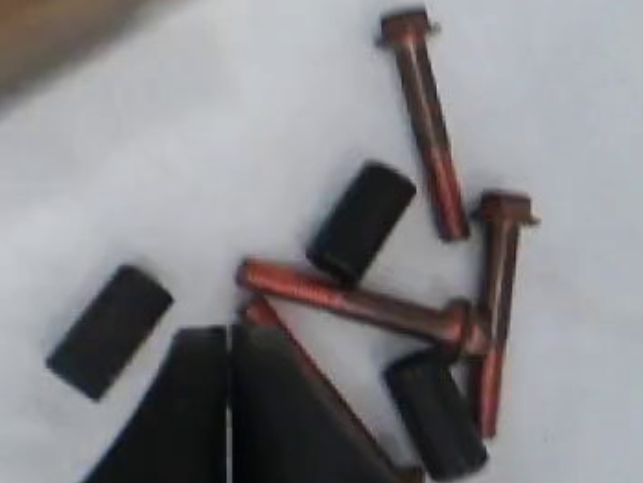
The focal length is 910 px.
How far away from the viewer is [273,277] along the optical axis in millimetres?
252

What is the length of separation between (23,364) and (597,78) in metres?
0.20

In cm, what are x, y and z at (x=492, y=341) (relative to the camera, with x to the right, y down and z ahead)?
(4.9, 2.8, 27.4)

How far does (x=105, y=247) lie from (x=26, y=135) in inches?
1.47

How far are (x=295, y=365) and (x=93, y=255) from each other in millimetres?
151

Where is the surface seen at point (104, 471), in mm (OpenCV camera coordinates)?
(-19, 20, 82)

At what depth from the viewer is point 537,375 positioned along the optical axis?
0.29 m

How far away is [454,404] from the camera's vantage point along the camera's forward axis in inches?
10.40

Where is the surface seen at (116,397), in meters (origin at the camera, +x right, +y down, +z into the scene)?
(-0.055, 0.042, 0.244)

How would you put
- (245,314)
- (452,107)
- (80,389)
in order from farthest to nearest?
(452,107) > (245,314) > (80,389)

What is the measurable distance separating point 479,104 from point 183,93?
0.10m

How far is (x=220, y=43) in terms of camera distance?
25.9 centimetres

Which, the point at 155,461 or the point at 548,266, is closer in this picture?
the point at 155,461

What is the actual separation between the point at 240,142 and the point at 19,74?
0.220ft

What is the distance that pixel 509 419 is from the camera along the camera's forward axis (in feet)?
0.94

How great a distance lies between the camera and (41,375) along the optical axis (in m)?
0.24

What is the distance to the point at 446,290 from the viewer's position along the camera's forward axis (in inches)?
11.10

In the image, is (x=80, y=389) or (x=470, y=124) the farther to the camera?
(x=470, y=124)

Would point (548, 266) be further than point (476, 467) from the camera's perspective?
Yes

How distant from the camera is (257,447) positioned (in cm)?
9.0

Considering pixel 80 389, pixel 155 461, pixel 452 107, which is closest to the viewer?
pixel 155 461

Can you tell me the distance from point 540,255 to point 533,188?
21mm

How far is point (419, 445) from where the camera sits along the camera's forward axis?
26.1cm
